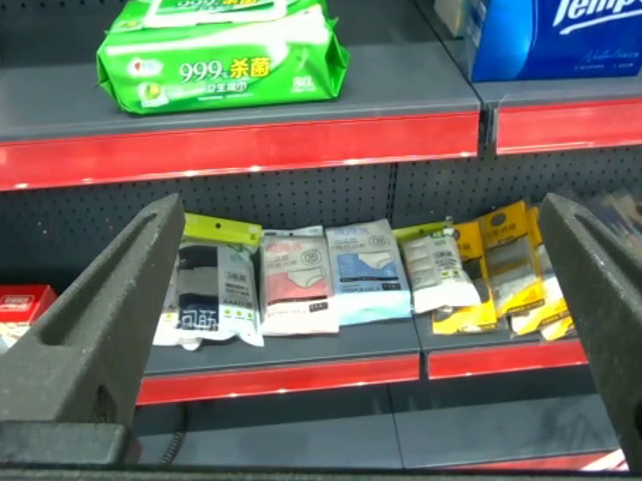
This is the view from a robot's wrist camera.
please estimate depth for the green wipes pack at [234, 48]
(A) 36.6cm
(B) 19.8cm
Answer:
A
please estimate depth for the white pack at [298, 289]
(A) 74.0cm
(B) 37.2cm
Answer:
A
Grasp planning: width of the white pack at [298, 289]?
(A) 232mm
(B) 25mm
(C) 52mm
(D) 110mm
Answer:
D
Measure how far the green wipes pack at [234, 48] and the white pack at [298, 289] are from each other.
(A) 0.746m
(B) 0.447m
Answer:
B
